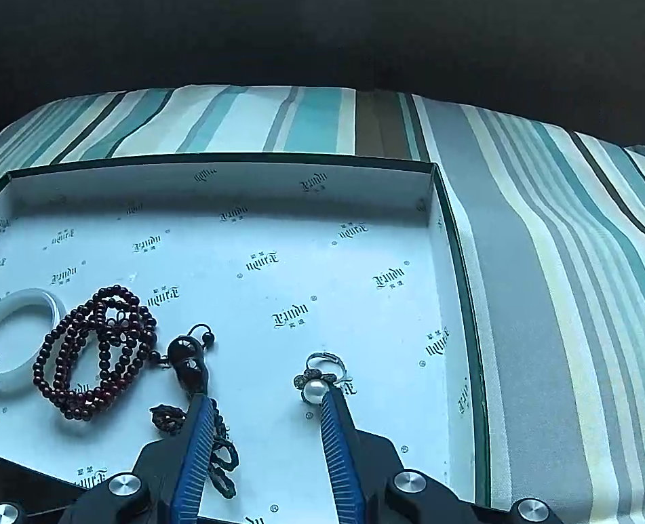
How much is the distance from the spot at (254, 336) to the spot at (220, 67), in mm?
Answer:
621 millimetres
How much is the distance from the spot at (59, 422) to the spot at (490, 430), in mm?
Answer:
206 millimetres
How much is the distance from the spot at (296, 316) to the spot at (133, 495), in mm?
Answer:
147 millimetres
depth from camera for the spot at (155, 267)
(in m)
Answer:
0.234 metres
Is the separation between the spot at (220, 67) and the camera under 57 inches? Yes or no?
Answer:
yes
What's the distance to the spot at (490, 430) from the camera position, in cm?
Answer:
16.8 centimetres
